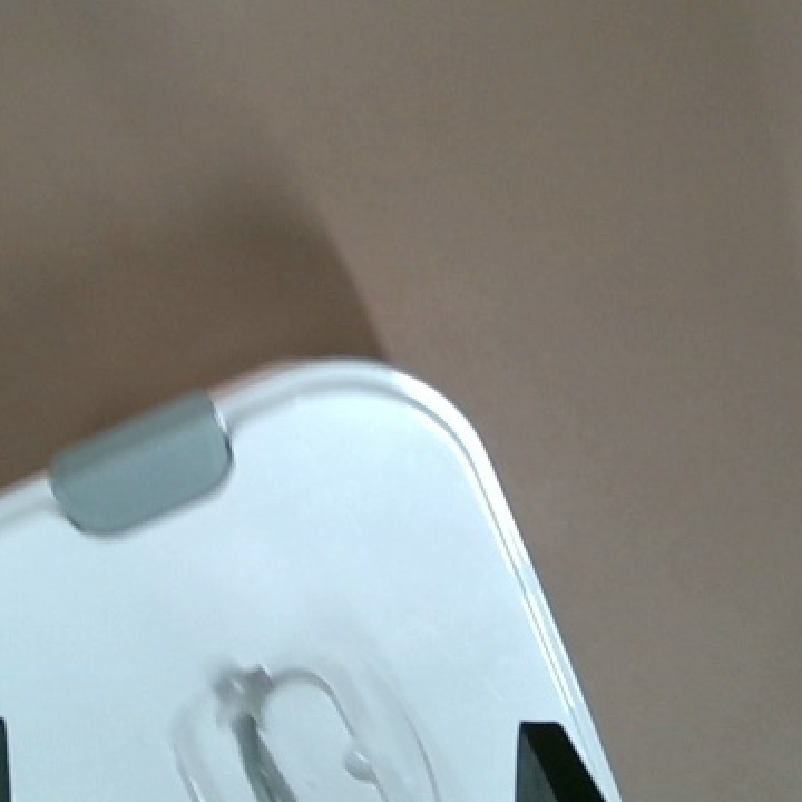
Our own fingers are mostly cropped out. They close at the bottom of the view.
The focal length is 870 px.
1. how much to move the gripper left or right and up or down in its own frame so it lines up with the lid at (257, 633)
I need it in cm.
1.3 cm left, 2.8 cm down
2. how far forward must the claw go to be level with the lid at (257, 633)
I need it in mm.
171 mm
